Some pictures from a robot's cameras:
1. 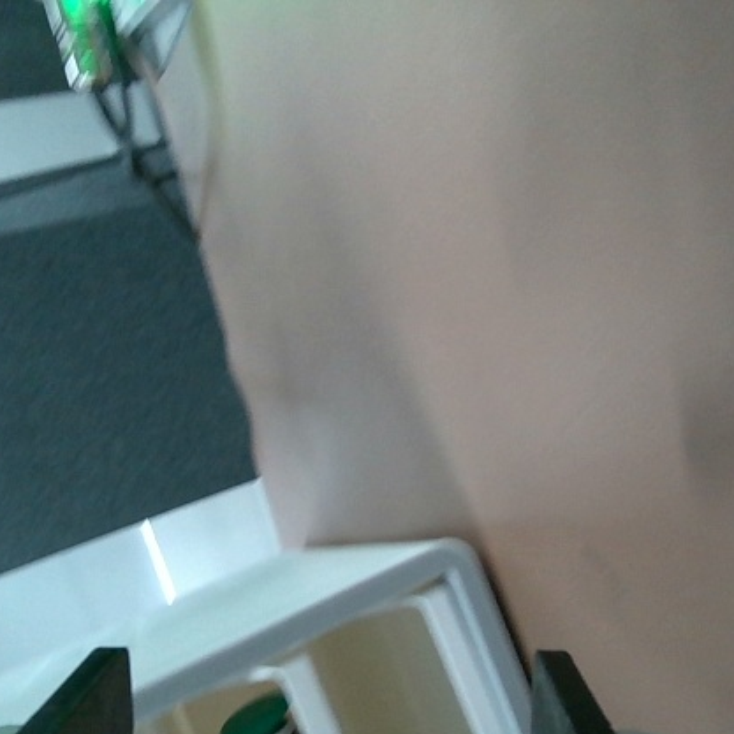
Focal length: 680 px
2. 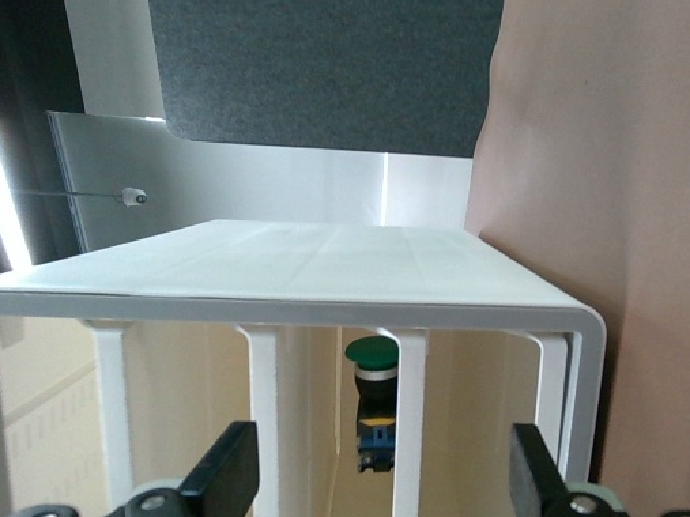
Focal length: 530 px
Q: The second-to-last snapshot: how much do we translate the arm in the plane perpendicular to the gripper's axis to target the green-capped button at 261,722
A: Left 45 mm / down 92 mm.
